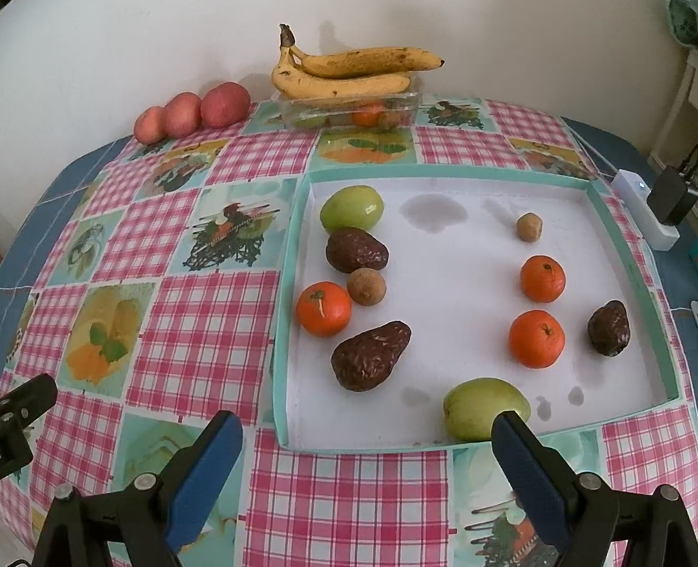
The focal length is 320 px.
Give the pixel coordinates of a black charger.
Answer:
(674,195)

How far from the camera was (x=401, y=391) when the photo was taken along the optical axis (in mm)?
186

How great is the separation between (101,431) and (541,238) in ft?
1.311

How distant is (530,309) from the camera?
20.8 centimetres

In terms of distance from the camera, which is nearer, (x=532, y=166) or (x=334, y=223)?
(x=334, y=223)

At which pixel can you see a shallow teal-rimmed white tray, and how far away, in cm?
(293, 300), 21.6 cm

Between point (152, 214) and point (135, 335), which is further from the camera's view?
point (152, 214)

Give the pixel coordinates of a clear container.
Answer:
(350, 108)

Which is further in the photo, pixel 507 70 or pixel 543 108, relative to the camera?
pixel 543 108

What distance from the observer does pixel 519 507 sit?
0.135 m

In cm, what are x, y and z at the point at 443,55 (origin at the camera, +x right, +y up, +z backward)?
(13.3, 34.9, -38.2)

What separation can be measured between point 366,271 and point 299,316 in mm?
53

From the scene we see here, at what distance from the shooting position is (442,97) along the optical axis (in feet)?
1.379

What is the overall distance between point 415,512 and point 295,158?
33.5 cm

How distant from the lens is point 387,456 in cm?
16.5

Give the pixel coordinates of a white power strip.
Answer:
[641,207]

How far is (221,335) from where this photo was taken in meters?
0.222

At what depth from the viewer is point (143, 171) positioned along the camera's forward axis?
0.378 meters

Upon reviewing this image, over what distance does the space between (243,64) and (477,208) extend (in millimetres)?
436

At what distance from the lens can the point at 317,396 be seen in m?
0.188

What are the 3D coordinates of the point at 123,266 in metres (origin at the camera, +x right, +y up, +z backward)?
(-0.235, 0.025, -0.278)
